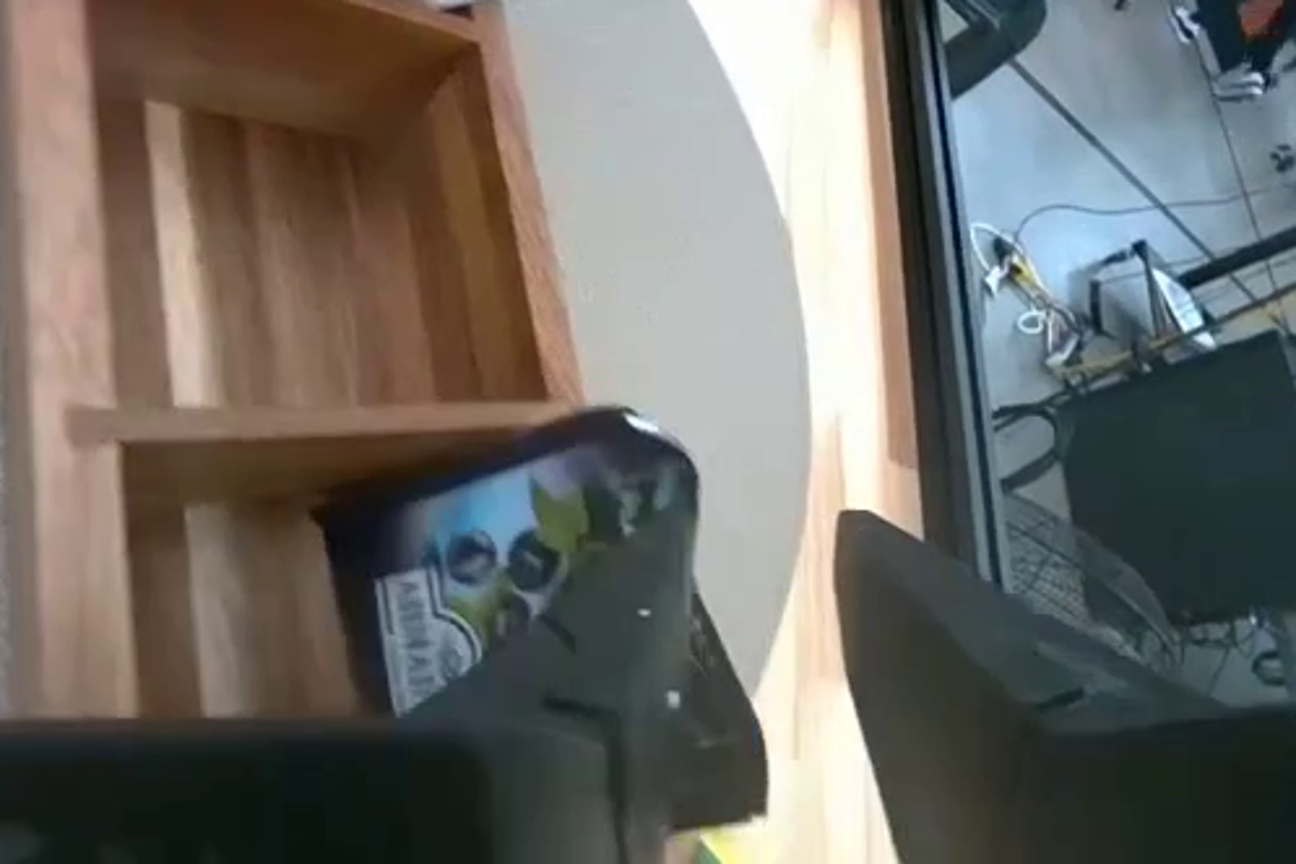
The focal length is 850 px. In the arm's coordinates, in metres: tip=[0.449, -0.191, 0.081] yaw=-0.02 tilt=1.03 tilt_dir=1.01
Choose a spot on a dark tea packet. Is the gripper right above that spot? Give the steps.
Dark tea packet: pixel (506, 566)
Spot straight below the gripper: (460, 646)
Error right in the image ≈ -0.014 m, ignoring height (the point only appears right of the landing spot because of the viewpoint)
Error up in the image ≈ 0.005 m
Image right, in the arm's axes = (cos(yaw), sin(yaw)) = (cos(-0.02), sin(-0.02)) = (1.000, -0.020)
Image up, in the arm's axes = (-sin(yaw), cos(yaw)) = (0.020, 1.000)
Move = error right * image right + error up * image up = -0.014 * (1.000, -0.020) + 0.005 * (0.020, 1.000) = (-0.014, 0.005) m
Goal = tip + move = (0.449, -0.191) + (-0.014, 0.005) = (0.435, -0.186) m
Length of the move = sqrt((-0.014)^2 + 0.005^2) = 0.015 m
Lined up (within 0.02 m)? 0.015 < 0.02, so yes
